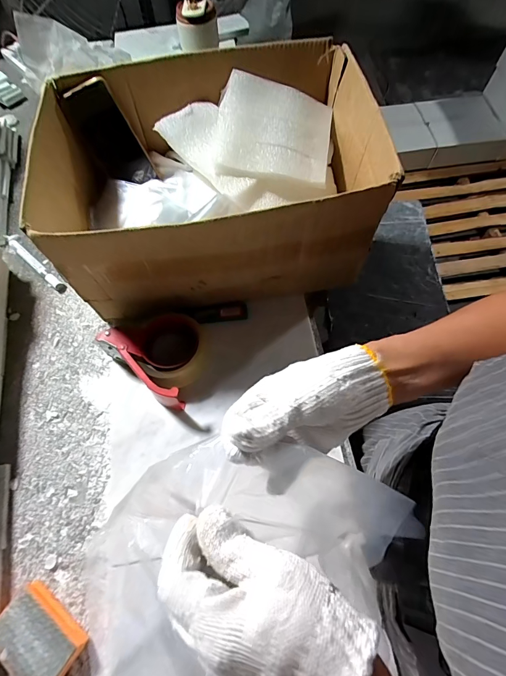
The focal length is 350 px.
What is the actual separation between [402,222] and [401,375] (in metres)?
0.653

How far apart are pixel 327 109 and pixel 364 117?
0.107 meters

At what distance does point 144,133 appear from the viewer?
0.589 metres

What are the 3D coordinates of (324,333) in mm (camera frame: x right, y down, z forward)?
(151, -10, 747)

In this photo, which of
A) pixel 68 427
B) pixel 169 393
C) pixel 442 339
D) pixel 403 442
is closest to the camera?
pixel 442 339

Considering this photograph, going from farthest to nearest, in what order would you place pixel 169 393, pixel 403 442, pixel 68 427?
pixel 68 427, pixel 169 393, pixel 403 442

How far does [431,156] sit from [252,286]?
4.448 feet

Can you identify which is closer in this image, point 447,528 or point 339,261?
point 447,528

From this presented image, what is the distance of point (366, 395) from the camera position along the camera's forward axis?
27.1 centimetres

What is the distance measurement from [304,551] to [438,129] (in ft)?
5.454

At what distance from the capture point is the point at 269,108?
1.739ft

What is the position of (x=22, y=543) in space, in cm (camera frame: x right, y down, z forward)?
(-29.0, 25.8, 44.4)

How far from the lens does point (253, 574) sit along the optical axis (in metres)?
0.204

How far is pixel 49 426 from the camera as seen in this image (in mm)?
507

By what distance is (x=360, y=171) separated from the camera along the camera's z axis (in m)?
0.493

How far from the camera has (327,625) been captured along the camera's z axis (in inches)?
7.37

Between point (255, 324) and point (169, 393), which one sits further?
point (255, 324)

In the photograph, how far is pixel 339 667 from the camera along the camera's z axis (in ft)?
0.594

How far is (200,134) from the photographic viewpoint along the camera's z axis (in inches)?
20.99

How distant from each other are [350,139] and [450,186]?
1211 millimetres

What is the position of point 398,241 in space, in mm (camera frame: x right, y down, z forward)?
(331, -220, 806)

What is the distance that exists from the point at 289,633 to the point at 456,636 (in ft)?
0.334
